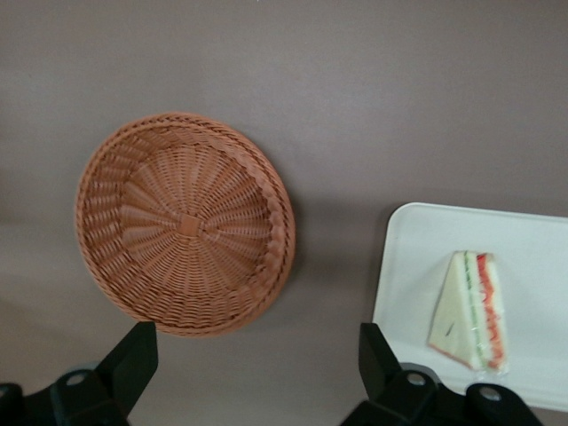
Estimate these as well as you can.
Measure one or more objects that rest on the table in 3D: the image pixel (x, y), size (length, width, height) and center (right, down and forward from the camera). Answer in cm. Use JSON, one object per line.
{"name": "round wicker basket", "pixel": [182, 221], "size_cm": [27.9, 27.9, 5.9], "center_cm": [-12.6, 1.9, 46.1]}

